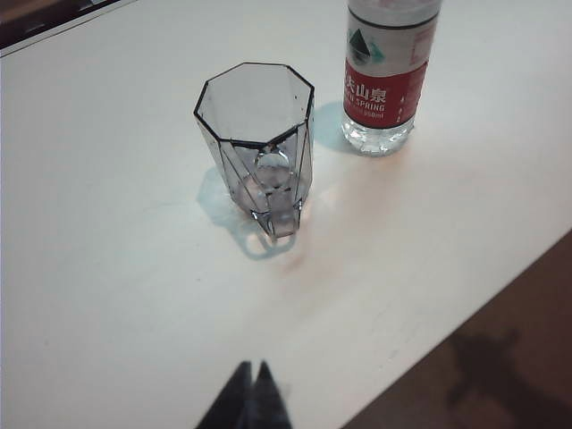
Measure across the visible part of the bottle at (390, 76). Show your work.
Physical span ≈ 5.9 cm
Opposite edges: (345, 75), (424, 78)
Span in pixels = √((424 − 345)² + (78 − 75)²) = 79 px
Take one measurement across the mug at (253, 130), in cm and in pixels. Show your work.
Physical span ≈ 11.5 cm
Opposite edges: (251, 217), (255, 62)
Span in pixels = √((255 − 251)² + (217 − 62)²) = 155 px
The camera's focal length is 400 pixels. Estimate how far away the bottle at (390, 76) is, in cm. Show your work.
Distance from the camera = focal length × physical span ÷ span in pixels = 400 × 5.9 ÷ 79 = 29.9 cm
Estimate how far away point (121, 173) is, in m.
0.374
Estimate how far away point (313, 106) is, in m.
0.268
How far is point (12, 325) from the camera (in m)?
0.300
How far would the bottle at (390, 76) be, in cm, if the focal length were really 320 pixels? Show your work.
Distance from the camera = focal length × physical span ÷ span in pixels = 320 × 5.9 ÷ 79 = 23.9 cm
